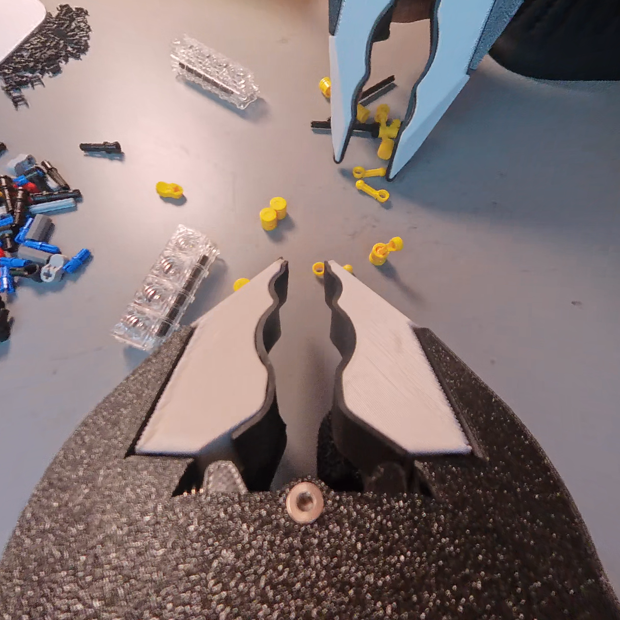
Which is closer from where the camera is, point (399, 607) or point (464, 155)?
point (399, 607)

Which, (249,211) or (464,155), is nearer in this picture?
(249,211)

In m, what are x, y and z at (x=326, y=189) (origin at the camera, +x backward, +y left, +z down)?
(-0.207, -0.011, -0.079)

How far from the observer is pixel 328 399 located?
159 mm

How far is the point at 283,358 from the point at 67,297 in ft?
0.389

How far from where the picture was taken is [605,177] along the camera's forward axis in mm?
225

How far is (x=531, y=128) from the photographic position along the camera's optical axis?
0.240 meters

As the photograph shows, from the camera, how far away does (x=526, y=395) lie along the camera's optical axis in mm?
165

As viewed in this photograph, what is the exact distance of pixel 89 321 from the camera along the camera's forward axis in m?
0.166

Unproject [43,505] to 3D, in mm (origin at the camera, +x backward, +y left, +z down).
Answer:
(-56, 45, 33)

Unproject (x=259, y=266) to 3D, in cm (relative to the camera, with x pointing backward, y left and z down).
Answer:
(-18.4, 2.9, -2.5)

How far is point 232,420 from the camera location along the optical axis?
0.229 feet

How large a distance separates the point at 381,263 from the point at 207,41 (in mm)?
241

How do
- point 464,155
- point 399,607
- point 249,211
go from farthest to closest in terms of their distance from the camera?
point 464,155
point 249,211
point 399,607

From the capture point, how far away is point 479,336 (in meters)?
0.176

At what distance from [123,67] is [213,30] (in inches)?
3.25

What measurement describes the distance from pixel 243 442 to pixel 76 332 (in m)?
0.142

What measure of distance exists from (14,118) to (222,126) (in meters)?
0.137

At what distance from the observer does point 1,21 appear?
0.241 m

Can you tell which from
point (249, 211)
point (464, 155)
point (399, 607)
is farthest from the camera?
point (464, 155)

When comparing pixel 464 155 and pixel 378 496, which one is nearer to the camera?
pixel 378 496

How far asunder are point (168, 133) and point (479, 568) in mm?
262

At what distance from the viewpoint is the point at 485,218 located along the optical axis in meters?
0.206
